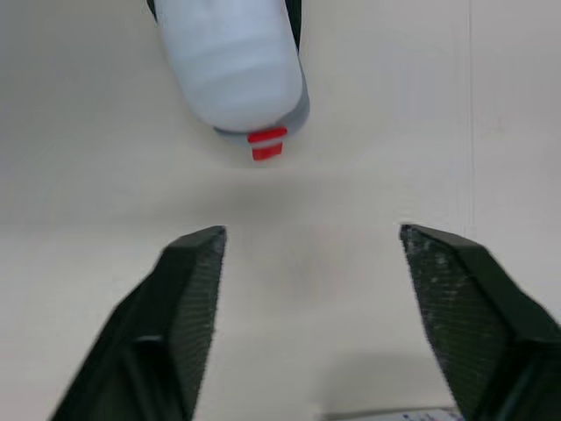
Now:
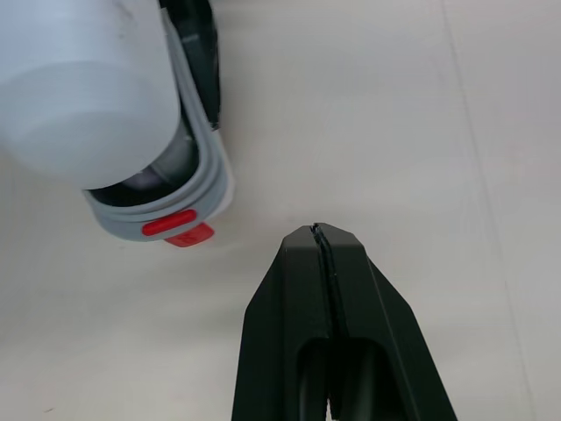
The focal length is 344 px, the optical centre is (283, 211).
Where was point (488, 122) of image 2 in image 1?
[494, 95]
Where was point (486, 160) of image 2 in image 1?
[486, 128]
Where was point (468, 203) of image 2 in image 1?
[464, 163]
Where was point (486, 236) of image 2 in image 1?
[473, 192]
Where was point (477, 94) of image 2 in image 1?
[490, 68]
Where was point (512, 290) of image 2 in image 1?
[485, 238]
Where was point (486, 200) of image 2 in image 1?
[480, 163]
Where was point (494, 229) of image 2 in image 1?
[481, 188]
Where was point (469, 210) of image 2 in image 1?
[464, 169]
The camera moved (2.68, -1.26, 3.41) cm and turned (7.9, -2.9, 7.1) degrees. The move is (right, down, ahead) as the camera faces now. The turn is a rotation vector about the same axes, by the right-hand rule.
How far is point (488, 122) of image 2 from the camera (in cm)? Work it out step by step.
Match in image 1: (494, 95)
Lens distortion: small
Corrected for the turn = (494, 95) rotated by (-7.9, 2.9, -7.1) degrees = (496, 117)
Parallax in x = 496 - 488 = 8 px, too small to triangulate
Depth ~ 22.2 cm
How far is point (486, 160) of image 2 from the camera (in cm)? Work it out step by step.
Match in image 1: (486, 128)
Lens distortion: small
Corrected for the turn = (486, 128) rotated by (-7.9, 2.9, -7.1) degrees = (495, 150)
Parallax in y = 150 - 160 = -10 px
Pixels from centre = 150 - 211 = -61 px
Depth = (focal length * move down - pixels from centre * move ahead) / parallax = (344 * (-1.26) - (-61) * 3.41) / (-10) = (-433.44 - (-208.01)) / (-10) = -225.43 / (-10) = 22.5 cm
